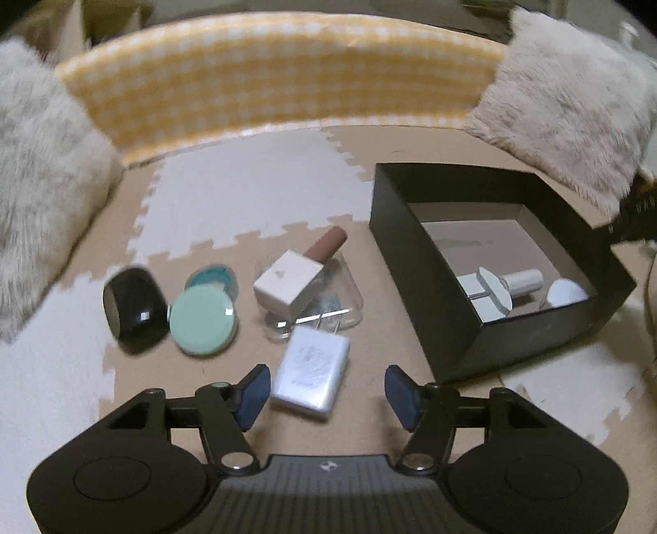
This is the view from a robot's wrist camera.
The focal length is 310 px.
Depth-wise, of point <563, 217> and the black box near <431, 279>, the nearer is the black box near <431, 279>.
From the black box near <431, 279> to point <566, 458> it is 14.0 centimeters.
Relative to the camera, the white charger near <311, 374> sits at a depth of 16.4 centimeters.
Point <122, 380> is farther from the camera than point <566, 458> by 13.3 centimeters.
